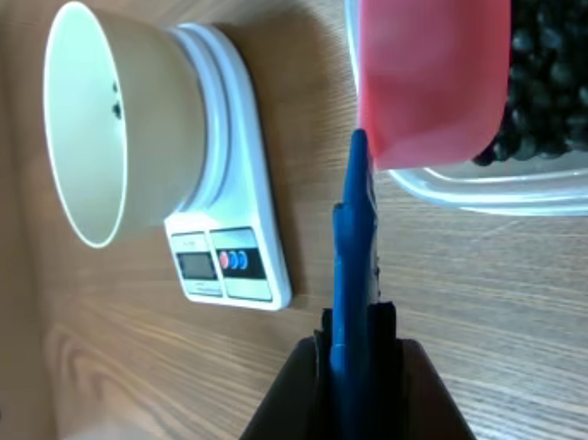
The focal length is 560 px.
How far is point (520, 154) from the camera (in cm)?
20.2
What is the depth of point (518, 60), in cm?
20.5
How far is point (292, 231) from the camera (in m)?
0.387
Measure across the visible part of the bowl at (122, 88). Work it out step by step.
Real span ≈ 13.7 cm
Edges: (115, 13), (135, 230)
Span in pixels = √((135 - 115)² + (230 - 13)²) = 218 px
